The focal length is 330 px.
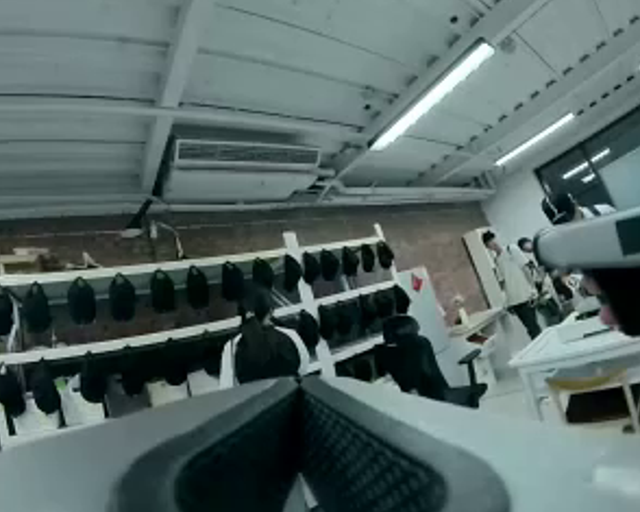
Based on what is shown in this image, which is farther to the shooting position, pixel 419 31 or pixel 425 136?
pixel 425 136

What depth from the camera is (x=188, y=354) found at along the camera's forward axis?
1.746 m

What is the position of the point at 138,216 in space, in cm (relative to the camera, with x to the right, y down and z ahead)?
(-123.2, -24.8, 201.4)

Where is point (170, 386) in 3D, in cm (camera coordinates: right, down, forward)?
(-86.8, 79.6, 179.1)

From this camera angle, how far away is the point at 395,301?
2.741 m

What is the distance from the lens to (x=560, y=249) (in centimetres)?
14.8

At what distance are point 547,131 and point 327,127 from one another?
2910 mm

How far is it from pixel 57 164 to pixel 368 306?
2724 millimetres

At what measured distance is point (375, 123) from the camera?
9.267 feet

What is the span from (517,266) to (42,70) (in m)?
4.323

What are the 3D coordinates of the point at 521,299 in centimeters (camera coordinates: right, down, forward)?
(214.0, 49.5, 326.3)

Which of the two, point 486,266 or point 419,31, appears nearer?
point 419,31

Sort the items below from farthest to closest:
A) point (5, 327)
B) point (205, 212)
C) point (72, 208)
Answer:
point (205, 212) → point (72, 208) → point (5, 327)

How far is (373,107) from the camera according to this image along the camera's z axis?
269.5 cm

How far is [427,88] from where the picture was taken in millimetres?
2049

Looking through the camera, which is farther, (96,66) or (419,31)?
(419,31)

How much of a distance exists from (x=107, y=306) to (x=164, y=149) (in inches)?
49.59

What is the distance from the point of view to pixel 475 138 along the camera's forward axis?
3.866 metres

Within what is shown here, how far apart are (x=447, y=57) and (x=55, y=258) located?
304.7 centimetres

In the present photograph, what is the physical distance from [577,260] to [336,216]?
3537mm

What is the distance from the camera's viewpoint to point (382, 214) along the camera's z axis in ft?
13.331

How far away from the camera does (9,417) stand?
117.8cm

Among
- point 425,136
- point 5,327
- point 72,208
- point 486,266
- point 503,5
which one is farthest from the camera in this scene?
point 486,266
